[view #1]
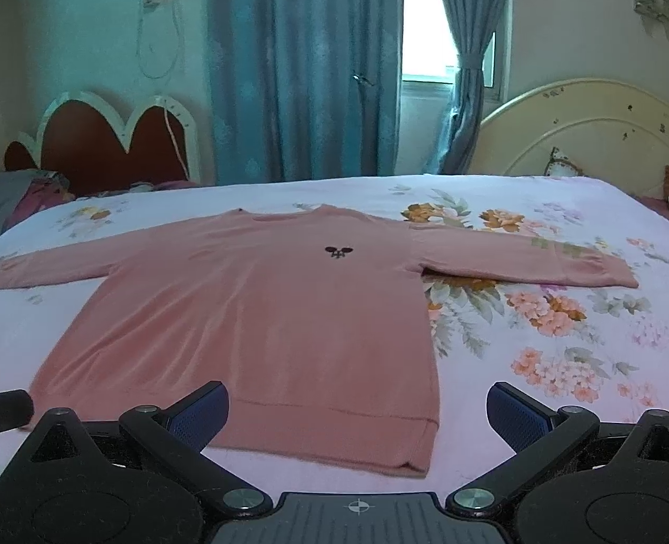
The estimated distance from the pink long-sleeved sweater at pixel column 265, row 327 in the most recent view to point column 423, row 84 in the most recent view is 1.52 m.
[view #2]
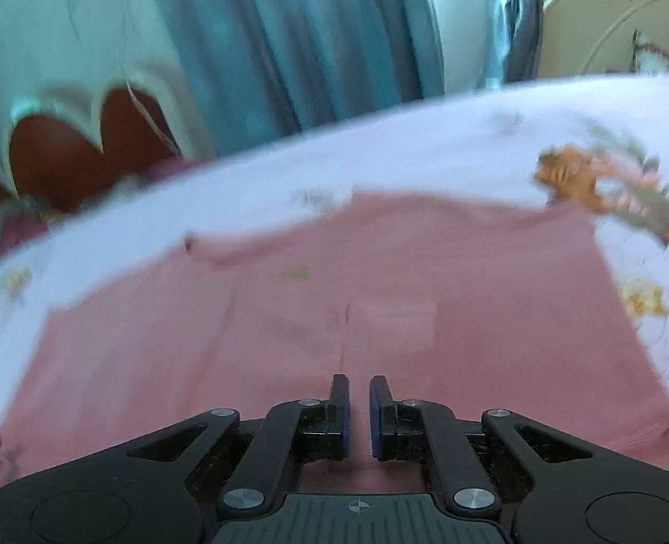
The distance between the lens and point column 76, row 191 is 1.43 m.
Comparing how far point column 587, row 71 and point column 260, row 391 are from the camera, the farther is point column 587, row 71.
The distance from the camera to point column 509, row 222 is 0.27 m.
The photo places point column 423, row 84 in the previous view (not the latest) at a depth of 1.58 m.
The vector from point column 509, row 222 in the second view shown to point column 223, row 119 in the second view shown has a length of 1.21 m.
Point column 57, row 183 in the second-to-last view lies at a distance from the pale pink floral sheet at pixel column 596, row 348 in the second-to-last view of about 2.10 m.
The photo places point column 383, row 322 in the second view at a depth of 0.23 m.
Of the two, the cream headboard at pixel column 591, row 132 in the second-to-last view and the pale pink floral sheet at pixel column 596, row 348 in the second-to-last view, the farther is the cream headboard.
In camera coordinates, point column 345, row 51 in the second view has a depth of 1.10 m.
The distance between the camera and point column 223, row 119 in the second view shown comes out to 1.25 m.
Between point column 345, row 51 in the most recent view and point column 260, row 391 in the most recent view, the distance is 1.17 m.
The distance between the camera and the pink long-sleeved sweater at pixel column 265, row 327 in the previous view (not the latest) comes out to 0.47 m.
